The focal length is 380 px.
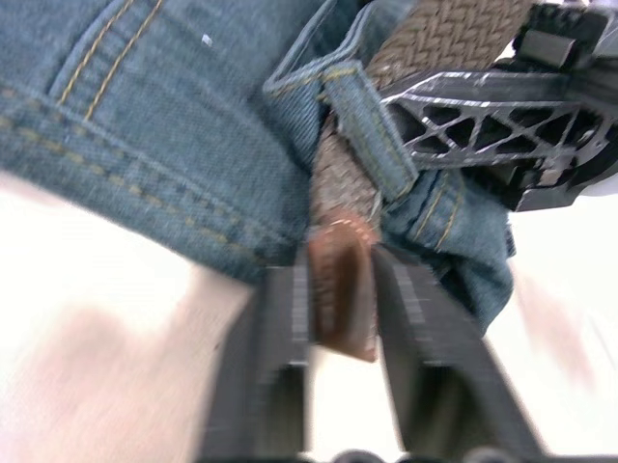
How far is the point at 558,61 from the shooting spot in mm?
111

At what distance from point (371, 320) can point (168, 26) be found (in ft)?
0.314

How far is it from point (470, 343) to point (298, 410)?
3.2cm

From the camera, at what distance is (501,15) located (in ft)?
0.347

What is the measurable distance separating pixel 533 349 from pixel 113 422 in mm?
169

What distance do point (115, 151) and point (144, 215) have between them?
1.6 centimetres

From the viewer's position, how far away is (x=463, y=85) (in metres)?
0.107

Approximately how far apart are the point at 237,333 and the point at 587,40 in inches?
4.77

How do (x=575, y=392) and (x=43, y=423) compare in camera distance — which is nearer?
(x=43, y=423)

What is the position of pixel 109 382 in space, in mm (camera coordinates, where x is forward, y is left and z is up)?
(80, 42, -32)

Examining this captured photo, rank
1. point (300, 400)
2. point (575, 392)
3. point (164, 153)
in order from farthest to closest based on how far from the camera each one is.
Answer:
point (575, 392)
point (164, 153)
point (300, 400)

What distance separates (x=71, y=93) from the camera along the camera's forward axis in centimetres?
8.4

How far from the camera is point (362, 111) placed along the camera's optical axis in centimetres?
10.4

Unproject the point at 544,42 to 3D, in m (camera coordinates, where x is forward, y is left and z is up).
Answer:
(0.114, -0.071, 0.056)

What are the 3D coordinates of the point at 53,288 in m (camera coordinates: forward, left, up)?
(0.080, 0.054, -0.012)

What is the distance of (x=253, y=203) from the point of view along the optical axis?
0.347 feet

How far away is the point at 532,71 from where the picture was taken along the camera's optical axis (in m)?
0.110

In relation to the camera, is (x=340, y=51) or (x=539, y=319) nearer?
(x=340, y=51)

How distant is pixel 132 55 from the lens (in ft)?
0.314

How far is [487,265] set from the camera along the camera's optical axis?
0.136 meters

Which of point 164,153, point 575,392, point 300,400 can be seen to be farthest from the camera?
point 575,392

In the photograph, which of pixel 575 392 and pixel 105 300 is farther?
pixel 575 392

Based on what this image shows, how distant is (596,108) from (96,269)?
139 mm
